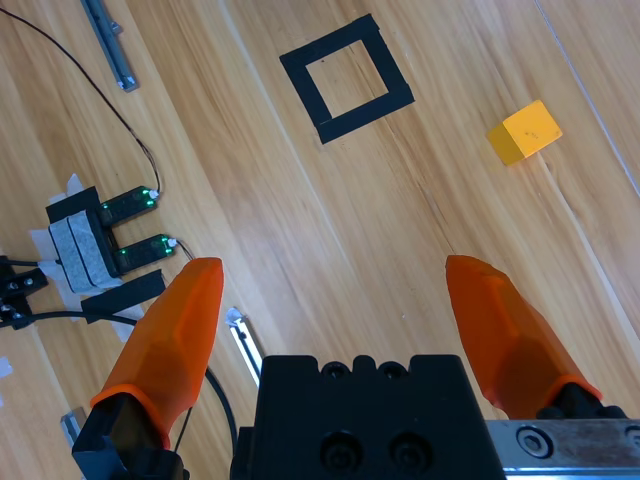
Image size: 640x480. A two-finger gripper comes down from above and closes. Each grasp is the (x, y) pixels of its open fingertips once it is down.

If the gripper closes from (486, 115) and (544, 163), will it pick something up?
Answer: Yes

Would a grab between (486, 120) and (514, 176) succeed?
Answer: Yes

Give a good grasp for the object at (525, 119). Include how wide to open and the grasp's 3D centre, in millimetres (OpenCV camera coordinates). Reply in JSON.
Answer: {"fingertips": [[496, 104], [537, 174]], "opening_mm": 78, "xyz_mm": [190, -105, 375]}

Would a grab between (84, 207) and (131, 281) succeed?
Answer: Yes

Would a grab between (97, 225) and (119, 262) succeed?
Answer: No

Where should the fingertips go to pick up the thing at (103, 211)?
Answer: [[95, 203], [125, 286]]

